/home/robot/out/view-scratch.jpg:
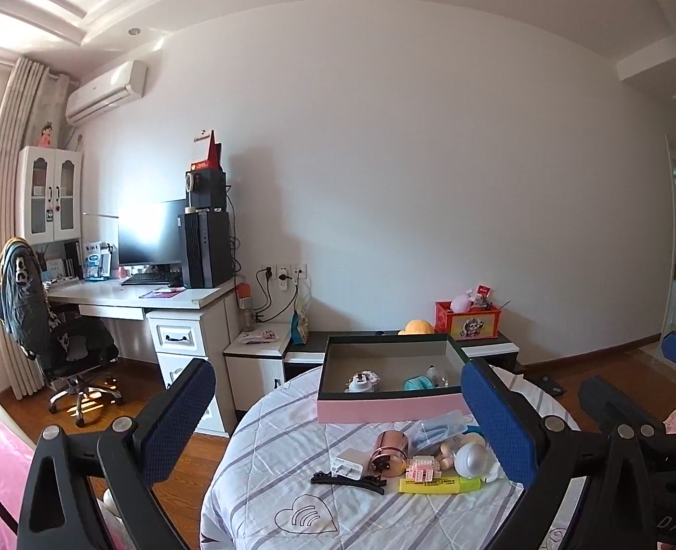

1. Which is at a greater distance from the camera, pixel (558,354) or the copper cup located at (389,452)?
pixel (558,354)
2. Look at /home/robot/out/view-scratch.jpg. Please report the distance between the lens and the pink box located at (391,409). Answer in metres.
0.43
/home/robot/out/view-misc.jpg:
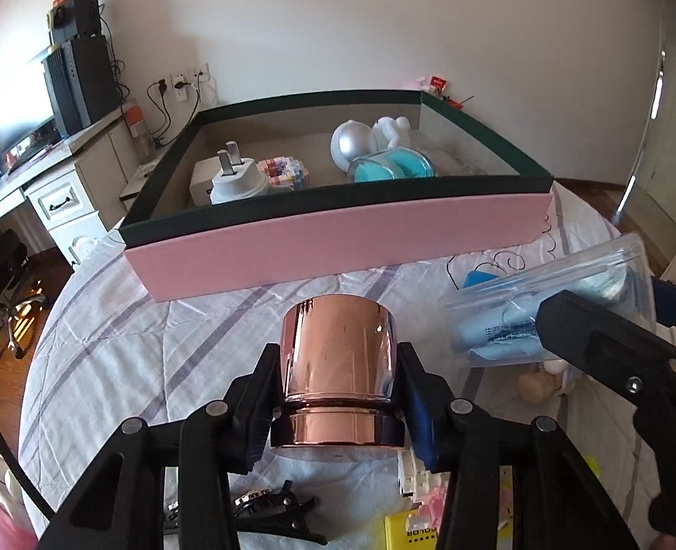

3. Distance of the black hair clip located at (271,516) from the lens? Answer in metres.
0.08
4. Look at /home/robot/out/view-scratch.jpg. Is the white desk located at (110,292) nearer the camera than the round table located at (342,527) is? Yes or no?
No
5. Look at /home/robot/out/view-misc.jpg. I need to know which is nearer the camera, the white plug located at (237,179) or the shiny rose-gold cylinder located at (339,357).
shiny rose-gold cylinder
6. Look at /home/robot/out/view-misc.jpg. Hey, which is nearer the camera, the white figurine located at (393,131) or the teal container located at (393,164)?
teal container
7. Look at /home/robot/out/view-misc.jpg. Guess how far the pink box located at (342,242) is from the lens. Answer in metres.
0.16
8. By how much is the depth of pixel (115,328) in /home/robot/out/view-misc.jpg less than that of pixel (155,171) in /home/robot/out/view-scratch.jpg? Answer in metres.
1.44
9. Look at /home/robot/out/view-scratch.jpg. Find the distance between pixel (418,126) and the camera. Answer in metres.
1.51
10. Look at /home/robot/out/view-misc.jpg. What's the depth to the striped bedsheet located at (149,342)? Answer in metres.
0.14
